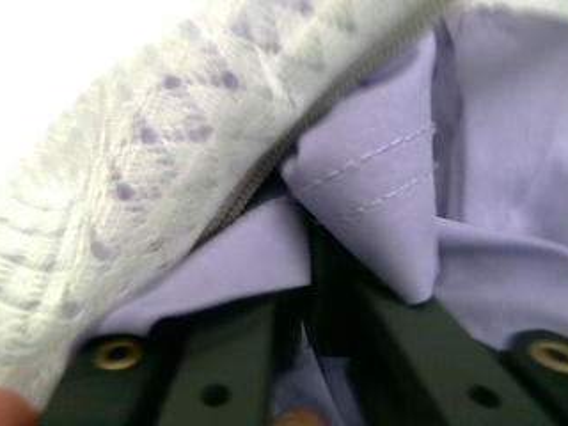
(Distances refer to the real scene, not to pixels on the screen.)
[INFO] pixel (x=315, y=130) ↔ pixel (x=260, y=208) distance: 2.0 centimetres.
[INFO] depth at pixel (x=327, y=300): 8.1 centimetres.
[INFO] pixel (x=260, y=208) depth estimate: 8.3 centimetres.
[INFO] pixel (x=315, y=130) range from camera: 7.7 centimetres.
